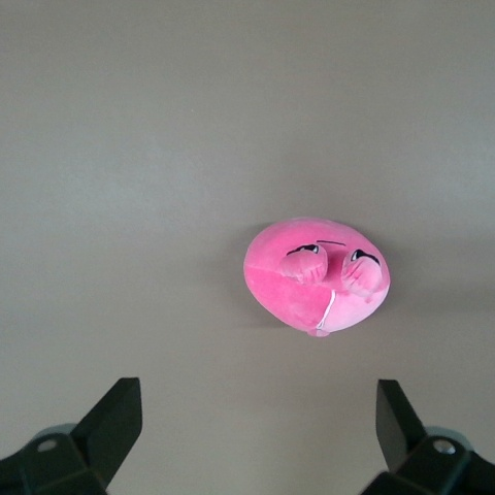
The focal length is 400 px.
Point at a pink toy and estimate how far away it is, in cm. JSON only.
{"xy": [318, 275], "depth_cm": 41.5}
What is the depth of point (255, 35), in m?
0.57
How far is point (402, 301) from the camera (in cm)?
61.1
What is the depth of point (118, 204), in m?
0.59
